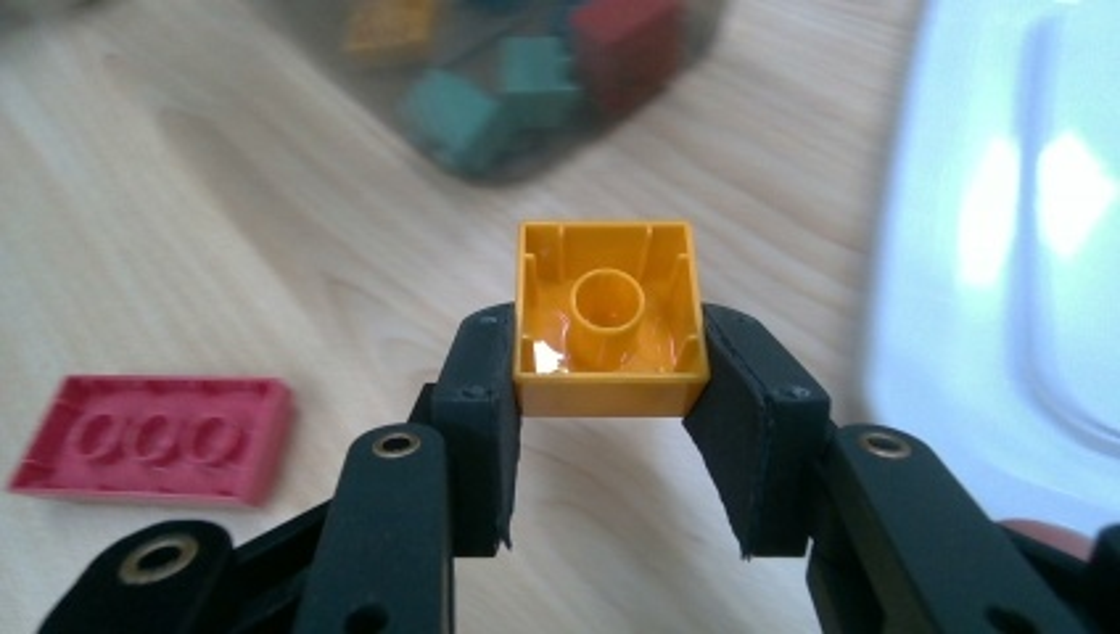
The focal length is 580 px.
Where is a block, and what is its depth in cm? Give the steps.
Position in the image: (170, 439)
Edges: (39, 436), (282, 441)
Size in pixels = √((282 - 39)² + (441 - 436)²) = 243 px
Physical size ≈ 6.4 cm
Distance from the camera = focal length · physical size / size in pixels = 580 · 6.4 / 243 = 15.3 cm
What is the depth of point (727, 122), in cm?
19.7
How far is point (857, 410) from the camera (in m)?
0.14
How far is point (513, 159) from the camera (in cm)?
19.3
